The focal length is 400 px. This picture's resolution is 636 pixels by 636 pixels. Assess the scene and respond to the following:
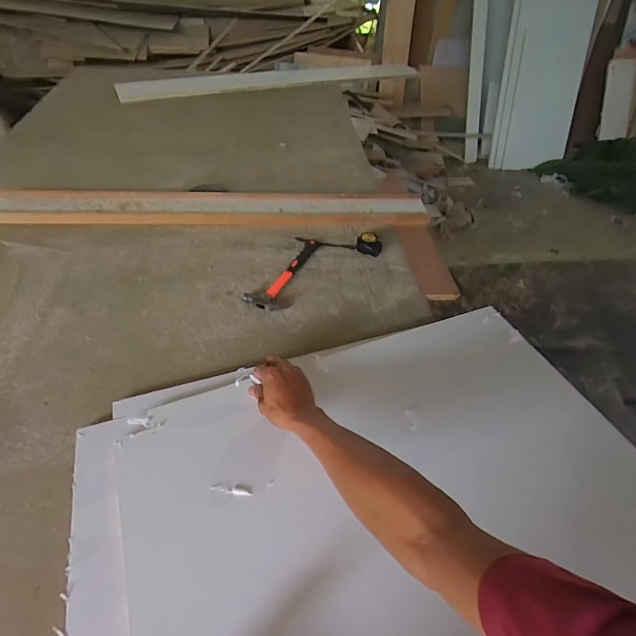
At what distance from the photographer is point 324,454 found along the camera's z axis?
0.504 metres

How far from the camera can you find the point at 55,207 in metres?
1.012

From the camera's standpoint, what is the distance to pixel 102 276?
2.912ft

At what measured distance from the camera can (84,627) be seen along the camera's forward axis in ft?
1.474

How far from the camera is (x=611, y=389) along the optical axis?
171.1cm

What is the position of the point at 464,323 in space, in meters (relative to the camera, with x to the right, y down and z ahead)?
(0.293, 0.010, 0.802)

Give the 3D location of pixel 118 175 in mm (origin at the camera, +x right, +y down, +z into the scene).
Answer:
(-566, -404, 1137)

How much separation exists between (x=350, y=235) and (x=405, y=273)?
0.194m

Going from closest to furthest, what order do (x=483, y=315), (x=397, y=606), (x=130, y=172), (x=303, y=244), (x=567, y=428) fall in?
(x=397, y=606), (x=567, y=428), (x=483, y=315), (x=303, y=244), (x=130, y=172)

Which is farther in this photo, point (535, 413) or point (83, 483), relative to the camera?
point (535, 413)

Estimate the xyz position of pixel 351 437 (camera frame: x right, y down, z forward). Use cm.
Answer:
(4.2, 15.0, 50.2)

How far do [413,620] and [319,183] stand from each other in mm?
1092

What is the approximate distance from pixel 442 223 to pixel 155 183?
6.019 feet

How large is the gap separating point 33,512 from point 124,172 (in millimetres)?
931

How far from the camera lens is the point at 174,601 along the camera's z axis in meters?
0.464

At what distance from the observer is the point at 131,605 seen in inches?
18.06

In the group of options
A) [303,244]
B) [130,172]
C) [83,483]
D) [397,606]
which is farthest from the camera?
[130,172]

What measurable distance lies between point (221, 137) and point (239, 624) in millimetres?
1343

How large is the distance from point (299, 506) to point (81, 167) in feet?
3.689

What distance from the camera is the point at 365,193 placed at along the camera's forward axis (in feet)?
3.804

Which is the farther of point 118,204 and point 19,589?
point 118,204

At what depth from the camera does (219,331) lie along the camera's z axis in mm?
806

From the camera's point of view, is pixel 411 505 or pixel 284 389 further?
pixel 284 389
